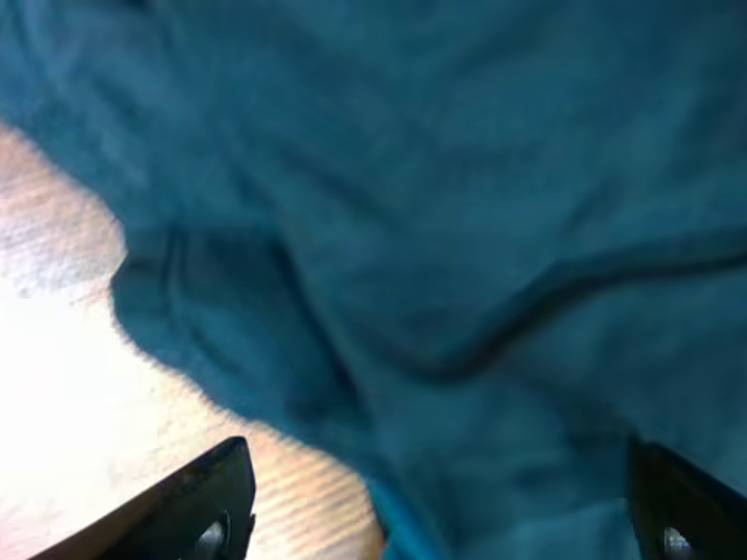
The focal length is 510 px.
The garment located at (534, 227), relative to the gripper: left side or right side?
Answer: right
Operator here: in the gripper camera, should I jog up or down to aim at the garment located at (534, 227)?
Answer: up
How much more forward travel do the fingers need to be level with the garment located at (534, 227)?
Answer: approximately 0.025 m
